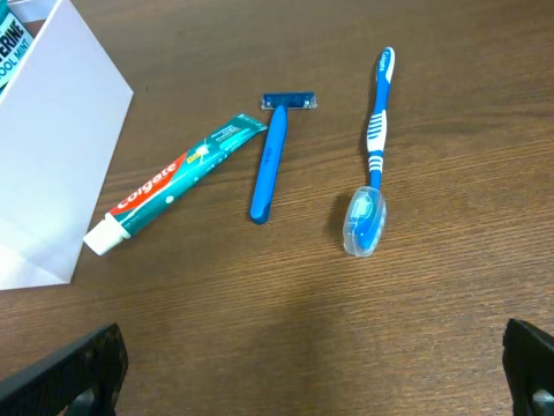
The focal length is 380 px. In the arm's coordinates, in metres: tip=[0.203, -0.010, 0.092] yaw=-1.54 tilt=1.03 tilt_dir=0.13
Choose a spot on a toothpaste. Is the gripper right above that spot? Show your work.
Toothpaste: pixel (137, 209)
Spot straight below the gripper: (341, 398)
Offset right in the picture ~ -0.125 m
Offset up in the picture ~ 0.110 m
Picture right, in the arm's axes = (cos(yaw), sin(yaw)) = (cos(-1.54), sin(-1.54)) = (0.031, -1.000)
Picture up, in the arm's axes = (-sin(yaw), cos(yaw)) = (1.000, 0.031)
Move = offset right * picture right + offset up * picture up = -0.125 * (0.031, -1.000) + 0.110 * (1.000, 0.031) = (0.106, 0.128) m
Goal = tip + move = (0.203, -0.010) + (0.106, 0.128) = (0.309, 0.118) m
Length of the move = sqrt(0.106**2 + 0.128**2) = 0.166 m
Lined up (within 0.02 m)? 0.166 >= 0.02, so no
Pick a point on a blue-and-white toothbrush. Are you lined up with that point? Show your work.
Blue-and-white toothbrush: pixel (362, 221)
Spot straight below the gripper: (341, 398)
Offset right in the picture ~ 0.019 m
Offset up in the picture ~ 0.085 m
Picture right, in the arm's axes = (cos(yaw), sin(yaw)) = (cos(-1.54), sin(-1.54)) = (0.031, -1.000)
Picture up, in the arm's axes = (-sin(yaw), cos(yaw)) = (1.000, 0.031)
Move = offset right * picture right + offset up * picture up = 0.019 * (0.031, -1.000) + 0.085 * (1.000, 0.031) = (0.086, -0.016) m
Goal = tip + move = (0.203, -0.010) + (0.086, -0.016) = (0.289, -0.026) m
Length of the move = sqrt(0.086**2 + (-0.016)**2) = 0.087 m
Lined up (within 0.02 m)? 0.087 >= 0.02, so no
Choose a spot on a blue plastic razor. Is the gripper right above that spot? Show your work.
Blue plastic razor: pixel (281, 102)
Spot straight below the gripper: (341, 398)
Offset right in the picture ~ -0.036 m
Offset up in the picture ~ 0.208 m
Picture right, in the arm's axes = (cos(yaw), sin(yaw)) = (cos(-1.54), sin(-1.54)) = (0.031, -1.000)
Picture up, in the arm's axes = (-sin(yaw), cos(yaw)) = (1.000, 0.031)
Move = offset right * picture right + offset up * picture up = -0.036 * (0.031, -1.000) + 0.208 * (1.000, 0.031) = (0.207, 0.042) m
Goal = tip + move = (0.203, -0.010) + (0.207, 0.042) = (0.410, 0.032) m
Length of the move = sqrt(0.207**2 + 0.042**2) = 0.211 m
Lined up (within 0.02 m)? 0.211 >= 0.02, so no
